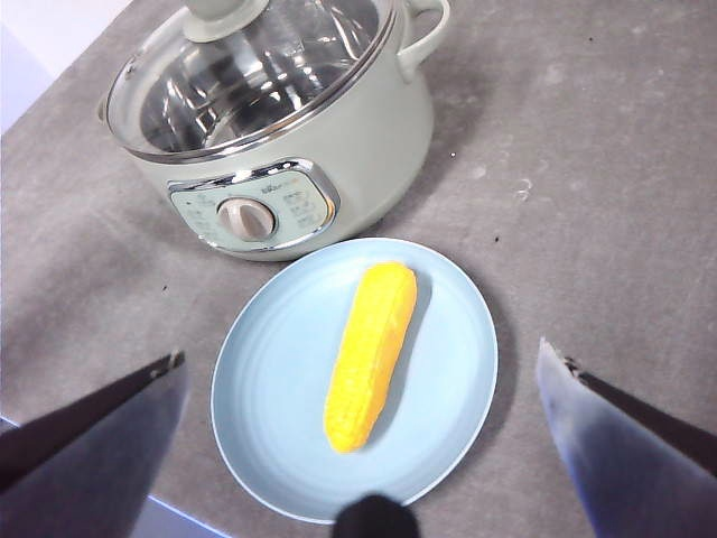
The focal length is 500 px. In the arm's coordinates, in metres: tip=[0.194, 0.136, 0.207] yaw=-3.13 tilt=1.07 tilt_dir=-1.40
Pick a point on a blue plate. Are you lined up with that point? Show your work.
Blue plate: pixel (277, 355)
Going straight down, the gripper lands at: (462, 529)
Offset right in the image: about -0.124 m
Offset up in the image: about 0.121 m
Image right, in the arm's axes = (cos(yaw), sin(yaw)) = (cos(-3.13), sin(-3.13)) = (-1.000, -0.012)
Image up, in the arm's axes = (-sin(yaw), cos(yaw)) = (0.012, -1.000)
Move = offset right * image right + offset up * image up = -0.124 * (-1.000, -0.012) + 0.121 * (0.012, -1.000) = (0.125, -0.120) m
New position = tip + move = (0.194, 0.136) + (0.125, -0.120) = (0.319, 0.016) m
Distance to move = sqrt(0.125^2 + (-0.120)^2) = 0.173 m
Lined up (within 0.02 m)? 0.173 >= 0.02, so no
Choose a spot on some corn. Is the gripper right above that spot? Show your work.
Corn: pixel (384, 299)
Going straight down, the gripper lands at: (462, 529)
Offset right in the image: about -0.032 m
Offset up in the image: about 0.132 m
Image right, in the arm's axes = (cos(yaw), sin(yaw)) = (cos(-3.13), sin(-3.13)) = (-1.000, -0.012)
Image up, in the arm's axes = (-sin(yaw), cos(yaw)) = (0.012, -1.000)
Move = offset right * image right + offset up * image up = -0.032 * (-1.000, -0.012) + 0.132 * (0.012, -1.000) = (0.034, -0.132) m
New position = tip + move = (0.194, 0.136) + (0.034, -0.132) = (0.228, 0.004) m
Distance to move = sqrt(0.034^2 + (-0.132)^2) = 0.136 m
Lined up (within 0.02 m)? 0.136 >= 0.02, so no
